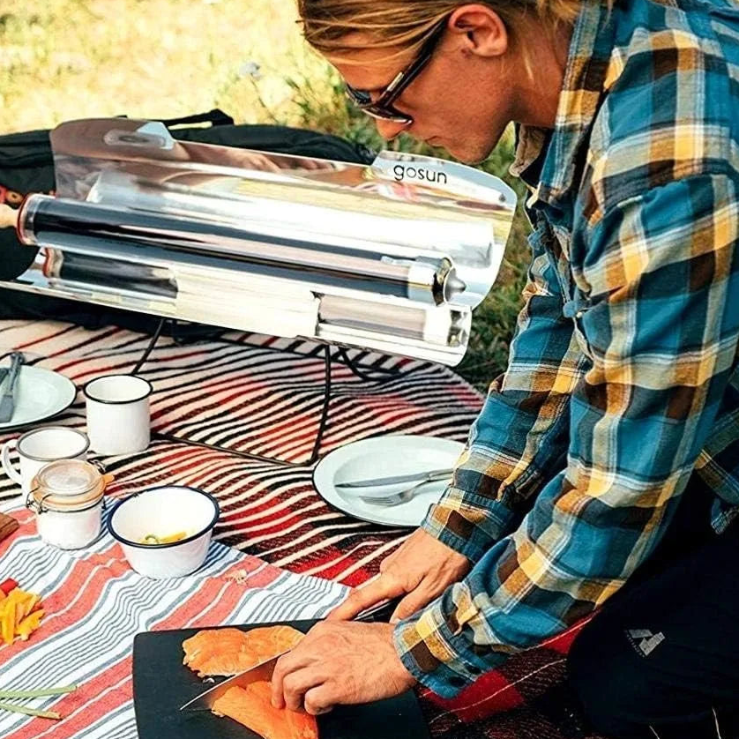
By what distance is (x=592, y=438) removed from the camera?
1669 millimetres

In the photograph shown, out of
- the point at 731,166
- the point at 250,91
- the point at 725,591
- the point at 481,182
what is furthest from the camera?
the point at 250,91

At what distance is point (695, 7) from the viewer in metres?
1.73

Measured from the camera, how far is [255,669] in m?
1.97

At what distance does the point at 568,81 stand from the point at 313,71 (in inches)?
163

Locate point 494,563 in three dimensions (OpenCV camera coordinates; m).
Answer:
(0.18, 0.28, 1.82)

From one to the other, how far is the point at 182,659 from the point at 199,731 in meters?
0.18

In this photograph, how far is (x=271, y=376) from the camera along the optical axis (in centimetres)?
338

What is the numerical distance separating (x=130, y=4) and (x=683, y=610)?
551cm

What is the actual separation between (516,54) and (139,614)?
49.1 inches

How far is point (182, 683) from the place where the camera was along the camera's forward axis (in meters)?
2.06

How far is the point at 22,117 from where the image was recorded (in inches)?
213

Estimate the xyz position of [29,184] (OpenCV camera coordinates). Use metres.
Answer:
(-0.93, -0.51, 3.50)

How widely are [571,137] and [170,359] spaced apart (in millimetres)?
1948

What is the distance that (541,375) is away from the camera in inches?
85.9

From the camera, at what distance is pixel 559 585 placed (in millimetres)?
1743

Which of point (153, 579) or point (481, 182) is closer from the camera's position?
point (153, 579)

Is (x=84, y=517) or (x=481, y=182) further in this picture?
(x=481, y=182)

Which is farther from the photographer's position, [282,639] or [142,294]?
[142,294]

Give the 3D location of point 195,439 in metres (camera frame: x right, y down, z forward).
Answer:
(-0.41, 0.17, 3.03)

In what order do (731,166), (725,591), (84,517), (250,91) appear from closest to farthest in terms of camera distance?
(731,166), (725,591), (84,517), (250,91)

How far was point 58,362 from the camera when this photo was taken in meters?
3.35

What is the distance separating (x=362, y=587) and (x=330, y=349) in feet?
4.01
